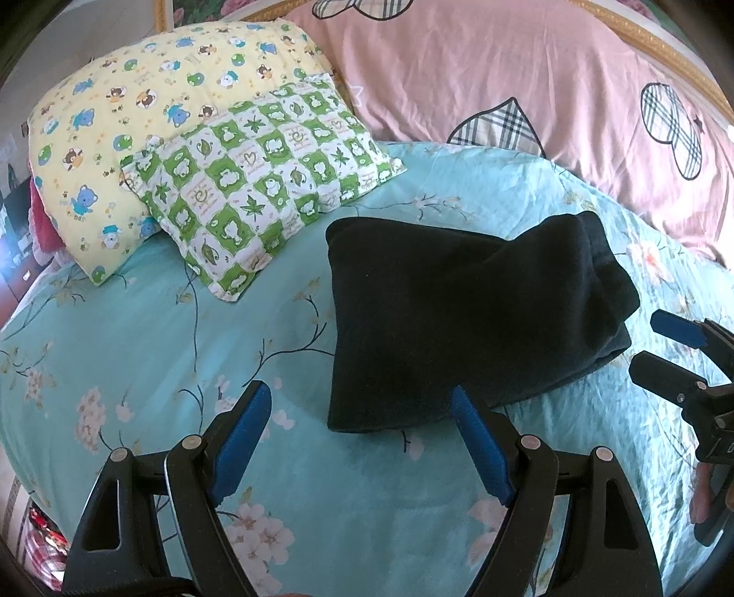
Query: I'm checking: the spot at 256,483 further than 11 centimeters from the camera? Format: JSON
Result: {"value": true}
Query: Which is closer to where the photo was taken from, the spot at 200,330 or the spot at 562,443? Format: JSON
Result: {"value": "spot at 562,443"}
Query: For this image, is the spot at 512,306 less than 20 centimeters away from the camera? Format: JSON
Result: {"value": true}
